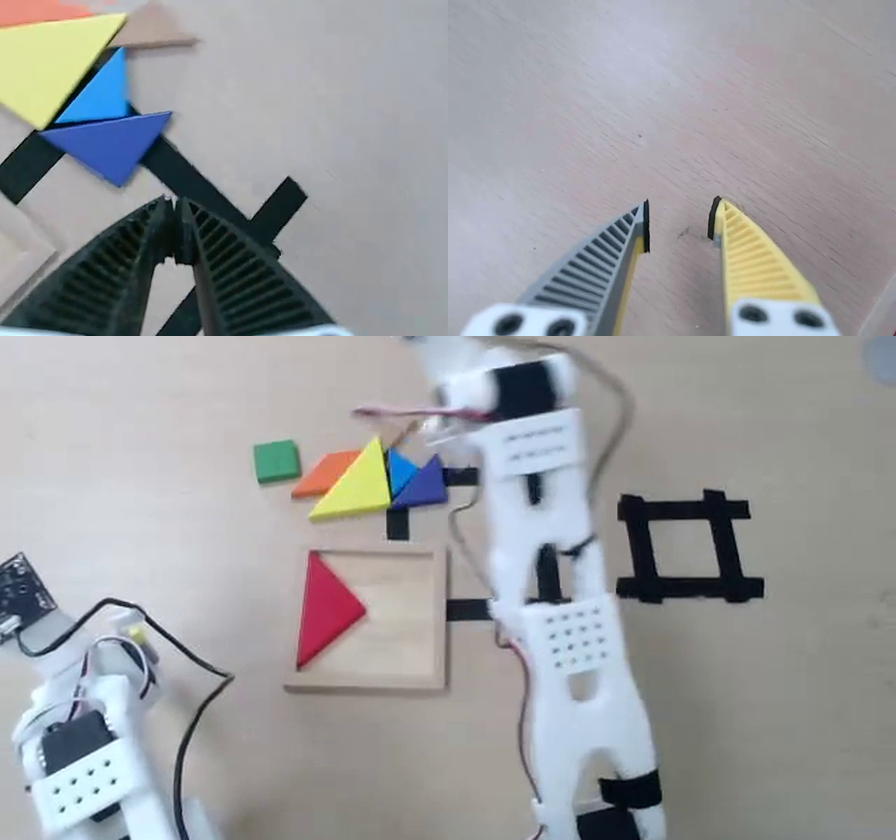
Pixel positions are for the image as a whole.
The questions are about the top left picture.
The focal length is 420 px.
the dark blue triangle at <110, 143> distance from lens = 20.6 centimeters.
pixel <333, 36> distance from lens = 24.6 centimeters.
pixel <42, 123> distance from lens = 19.4 centimeters.
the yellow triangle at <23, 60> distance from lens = 19.1 centimeters.
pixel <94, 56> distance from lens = 20.1 centimeters.
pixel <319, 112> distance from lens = 24.7 centimeters.
